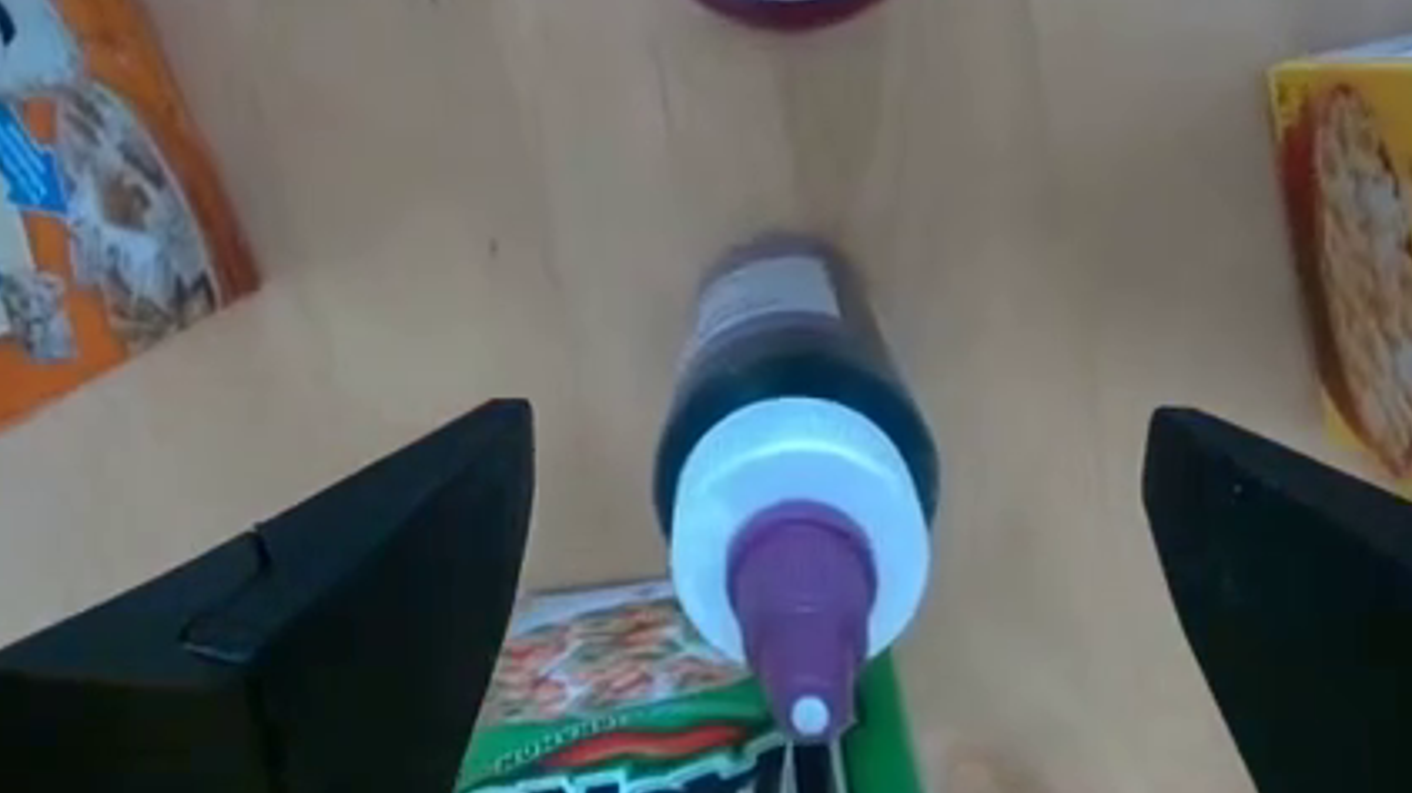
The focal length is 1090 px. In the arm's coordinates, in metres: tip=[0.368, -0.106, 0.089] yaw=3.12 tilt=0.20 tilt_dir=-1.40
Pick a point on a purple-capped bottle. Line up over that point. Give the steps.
Purple-capped bottle: pixel (794, 486)
Going straight down, the gripper lands at: (836, 449)
Error right in the picture ≈ -0.004 m
Error up in the picture ≈ -0.004 m
Picture right, in the arm's axes = (cos(yaw), sin(yaw)) = (cos(3.12), sin(3.12)) = (-1.000, 0.022)
Picture up, in the arm's axes = (-sin(yaw), cos(yaw)) = (-0.022, -1.000)
Move = error right × picture right + error up × picture up = -0.004 × (-1.000, 0.022) + (-0.004) × (-0.022, -1.000) = (0.004, 0.004) m
Target = tip + move = (0.368, -0.106) + (0.004, 0.004) = (0.372, -0.102) m
Length of the move = √(0.004² + 0.004²) = 0.006 m
Lined up already (within 0.02 m)? 0.006 < 0.02, so yes
